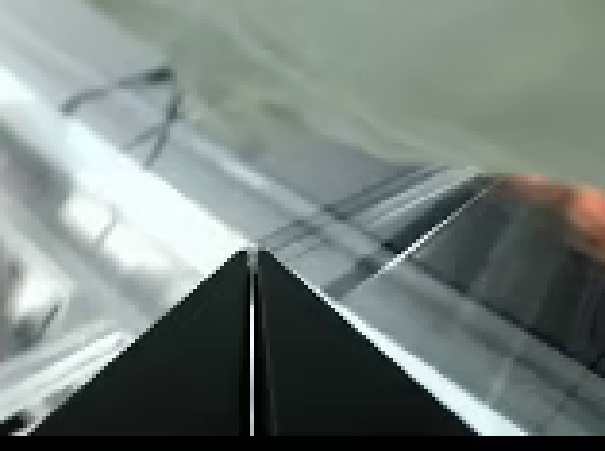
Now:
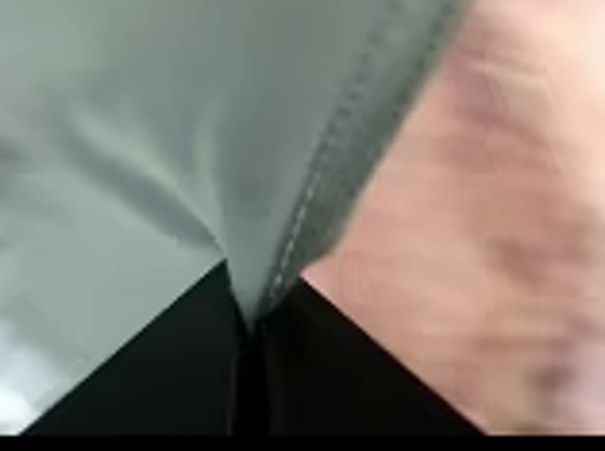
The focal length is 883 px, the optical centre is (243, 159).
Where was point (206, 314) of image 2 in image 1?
on the gripper
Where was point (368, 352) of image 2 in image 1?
on the gripper
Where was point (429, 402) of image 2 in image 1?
on the gripper
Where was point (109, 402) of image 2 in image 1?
on the gripper
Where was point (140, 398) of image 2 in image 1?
on the gripper
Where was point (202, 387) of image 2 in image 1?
on the gripper
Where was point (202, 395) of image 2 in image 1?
on the gripper
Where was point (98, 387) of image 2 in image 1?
on the gripper
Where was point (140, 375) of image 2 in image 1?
on the gripper
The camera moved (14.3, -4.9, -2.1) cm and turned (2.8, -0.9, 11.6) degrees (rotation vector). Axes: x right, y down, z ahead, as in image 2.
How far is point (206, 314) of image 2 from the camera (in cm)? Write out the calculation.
Same point in image 1: it moves with the camera, so can't triangulate
Depth by eye ~ 15.8 cm
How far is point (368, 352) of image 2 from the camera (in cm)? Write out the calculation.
Same point in image 1: it moves with the camera, so can't triangulate
Depth by eye ~ 14.5 cm
